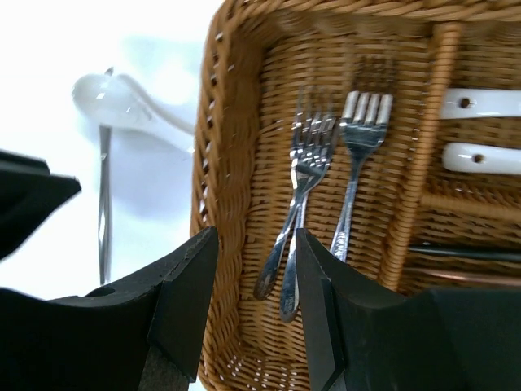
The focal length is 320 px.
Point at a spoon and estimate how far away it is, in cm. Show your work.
Pixel: (115, 101)
Opposite edges: (73, 87), (187, 123)
Size in the image = sqrt((187 - 73)^2 + (123 - 87)^2) = 120 px
True size: about 9.8 cm
Distance = focal length * true size / size in the image = 320 * 9.8 / 120 = 26.1 cm
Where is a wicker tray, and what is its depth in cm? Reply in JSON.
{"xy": [269, 48], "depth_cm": 21.6}
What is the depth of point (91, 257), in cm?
33.3
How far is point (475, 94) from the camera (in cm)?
18.5
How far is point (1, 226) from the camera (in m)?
0.196
